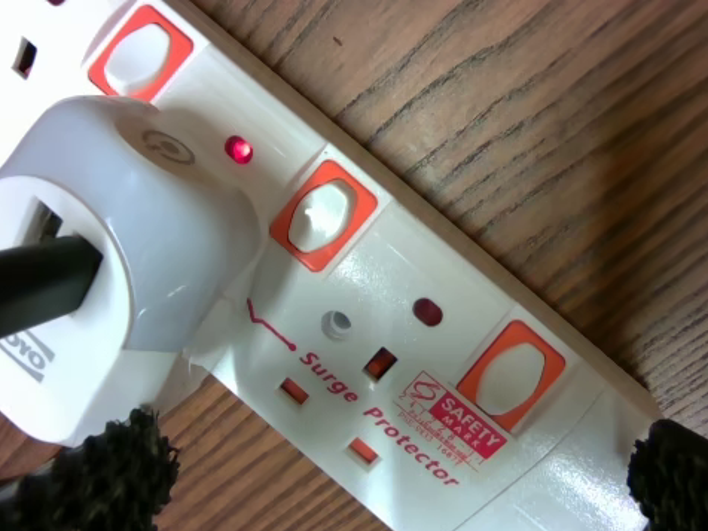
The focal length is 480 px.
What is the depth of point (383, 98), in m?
0.12
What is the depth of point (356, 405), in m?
0.11
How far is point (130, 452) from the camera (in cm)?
8.2
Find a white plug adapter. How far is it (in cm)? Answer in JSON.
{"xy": [104, 179], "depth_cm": 7.7}
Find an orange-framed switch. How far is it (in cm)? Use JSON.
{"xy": [516, 369], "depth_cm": 10.5}
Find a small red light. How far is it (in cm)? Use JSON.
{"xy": [240, 149], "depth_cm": 10.6}
